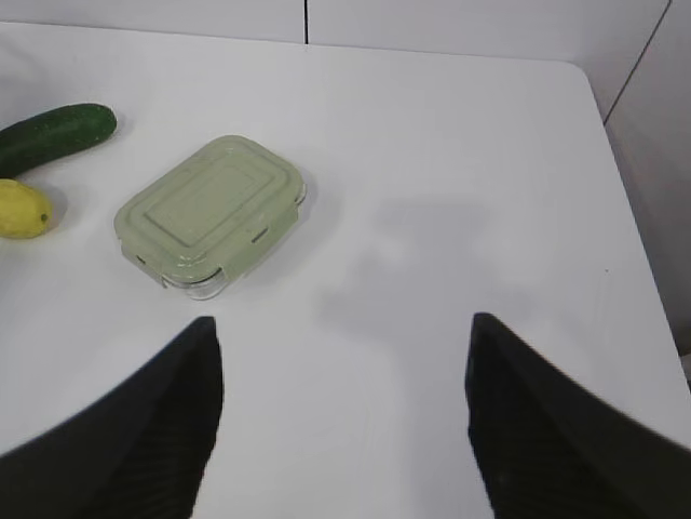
[request] distance from the point at [368, 389] to the lunch box located at [211, 211]?
[reply] Straight line: 7.2 in.
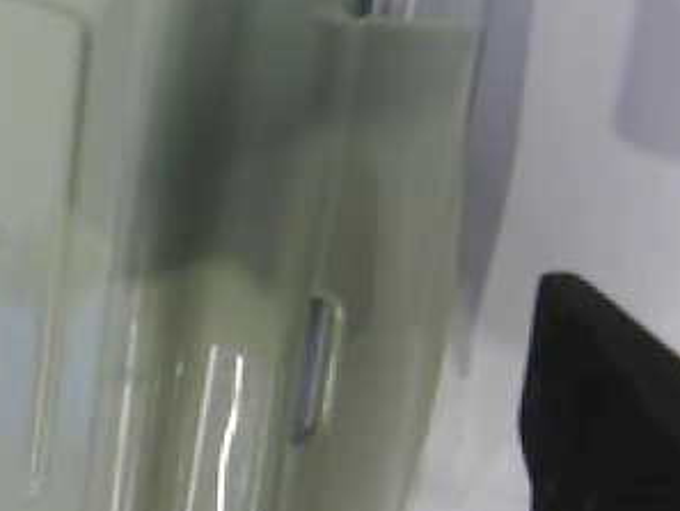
[request] distance from the box located at [165, 207] to the point at [26, 266]?
[reply] Straight line: 1.2 in.
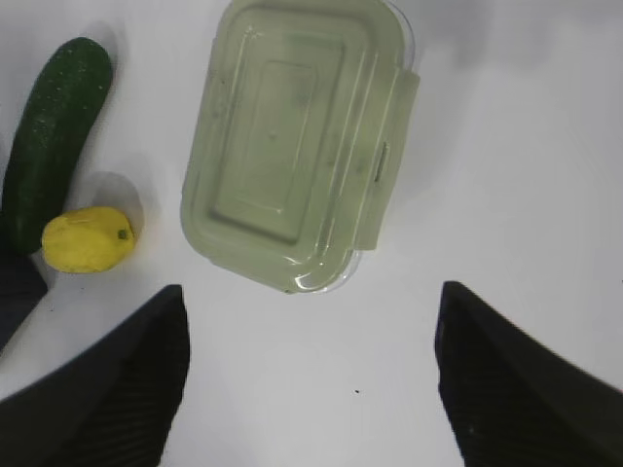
[request] distance from the point at [159, 444] to the point at [547, 387]?
[reply] Straight line: 3.0 in.
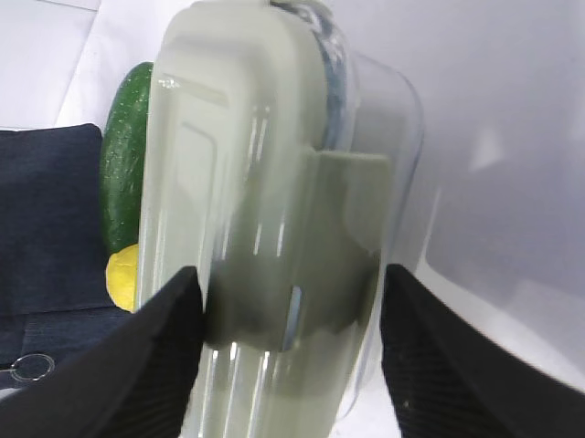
[request] distance from the point at [229, 184] to the lunch box located at [265, 228]?
[reply] Straight line: 0.6 in.
